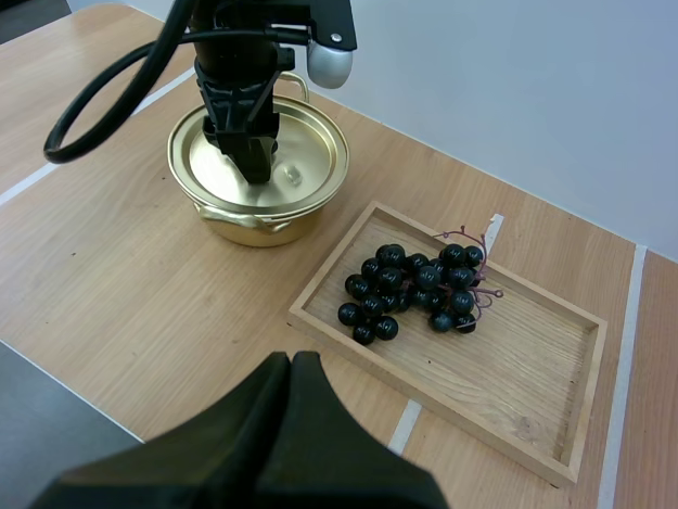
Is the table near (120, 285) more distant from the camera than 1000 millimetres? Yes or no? no
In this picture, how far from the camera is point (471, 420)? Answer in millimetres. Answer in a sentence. Point (471, 420) appears at a camera distance of 329 millimetres.
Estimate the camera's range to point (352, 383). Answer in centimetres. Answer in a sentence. Point (352, 383) is at a depth of 35.8 centimetres.
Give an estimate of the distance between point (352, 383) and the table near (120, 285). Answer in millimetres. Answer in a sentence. The Euclidean distance from point (352, 383) to the table near (120, 285) measures 226 millimetres.
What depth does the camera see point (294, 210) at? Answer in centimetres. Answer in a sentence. The distance from the camera to point (294, 210) is 36.3 centimetres.
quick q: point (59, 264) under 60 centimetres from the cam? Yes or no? yes
